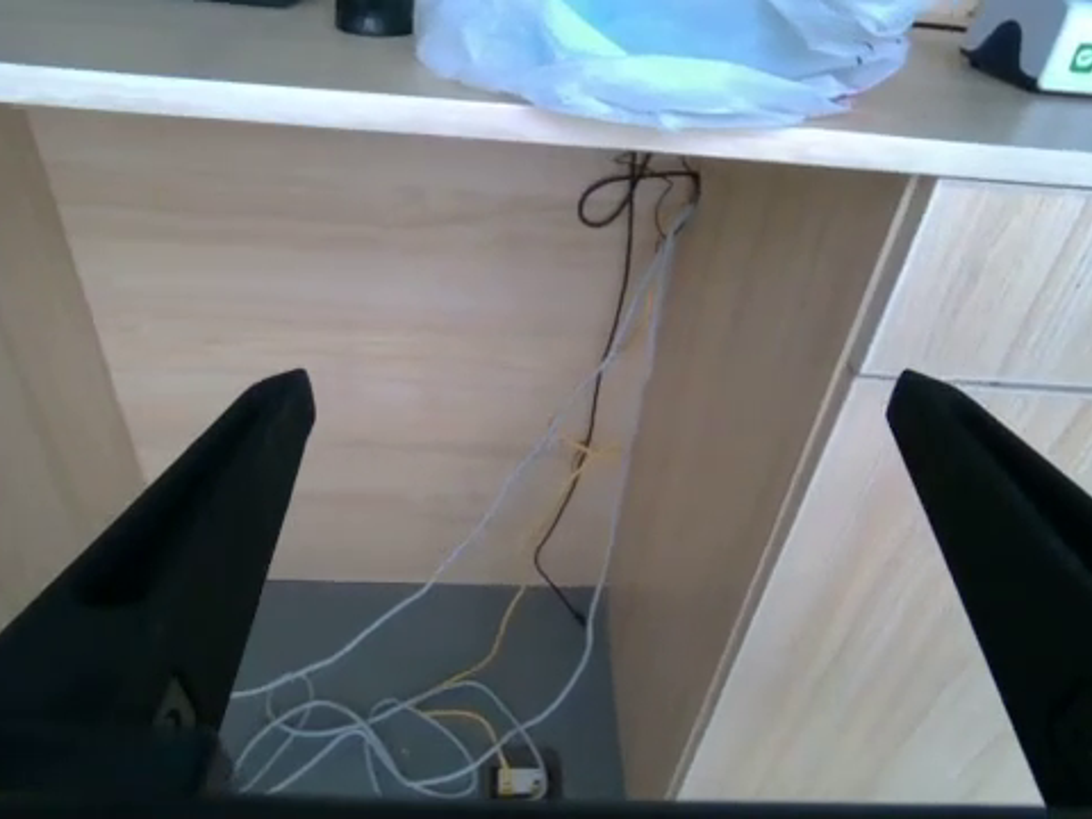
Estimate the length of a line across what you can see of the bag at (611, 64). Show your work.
True size ≈ 25.8 cm
Opposite edges: (424, 64), (902, 64)
Size in pixels = 902 - 424 = 478 px
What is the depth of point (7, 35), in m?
0.41
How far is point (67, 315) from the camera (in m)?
0.89
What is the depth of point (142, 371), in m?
0.99
